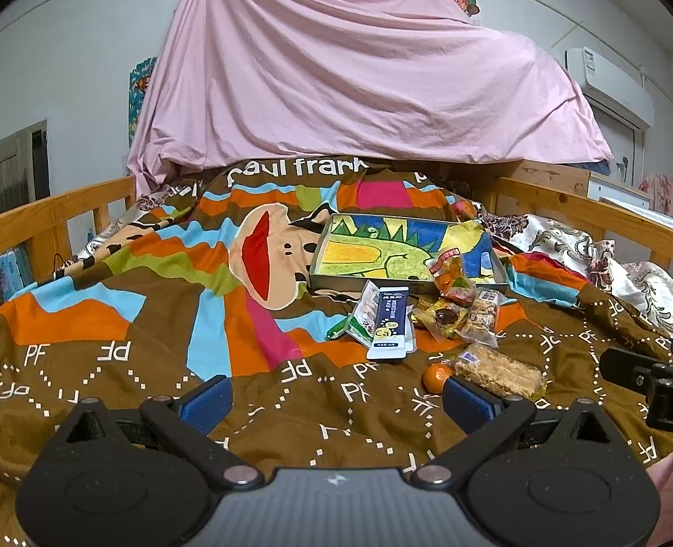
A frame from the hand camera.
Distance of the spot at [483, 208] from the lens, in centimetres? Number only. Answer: 87.1
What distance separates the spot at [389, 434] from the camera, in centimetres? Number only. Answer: 23.9
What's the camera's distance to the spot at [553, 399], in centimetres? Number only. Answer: 26.4
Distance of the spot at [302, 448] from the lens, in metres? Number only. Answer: 0.213
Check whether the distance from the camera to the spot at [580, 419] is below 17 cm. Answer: yes
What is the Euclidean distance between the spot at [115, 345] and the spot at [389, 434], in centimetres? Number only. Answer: 26.0
